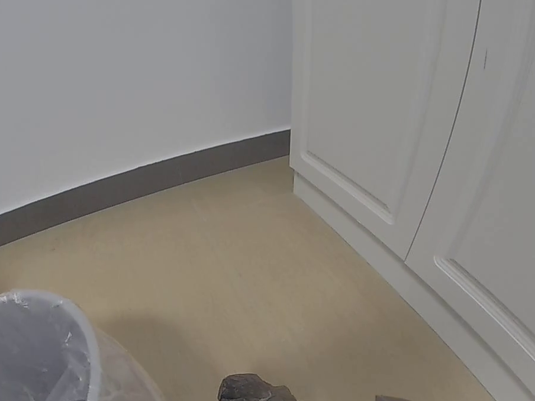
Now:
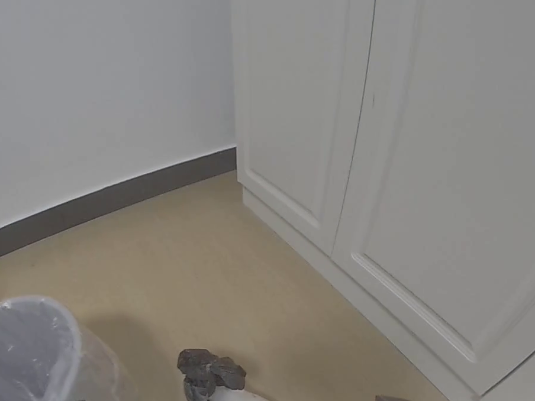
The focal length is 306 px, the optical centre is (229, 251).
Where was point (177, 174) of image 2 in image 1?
[220, 158]
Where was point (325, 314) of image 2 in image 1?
[392, 330]
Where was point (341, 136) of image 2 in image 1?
[436, 110]
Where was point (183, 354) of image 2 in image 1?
[228, 382]
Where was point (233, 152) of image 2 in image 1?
[286, 135]
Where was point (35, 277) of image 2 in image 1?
[54, 264]
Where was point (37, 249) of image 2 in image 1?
[60, 233]
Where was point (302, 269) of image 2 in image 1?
[364, 274]
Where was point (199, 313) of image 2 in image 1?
[242, 320]
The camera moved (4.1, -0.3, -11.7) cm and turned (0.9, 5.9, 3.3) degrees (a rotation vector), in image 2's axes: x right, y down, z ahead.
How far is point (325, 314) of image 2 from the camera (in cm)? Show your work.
Same point in image 1: (392, 330)
Lens distortion: too large to triangulate
Estimated depth ≈ 65.3 cm
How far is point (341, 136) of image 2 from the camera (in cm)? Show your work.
Same point in image 1: (436, 110)
Lens distortion: too large to triangulate
Estimated depth ≈ 49.0 cm
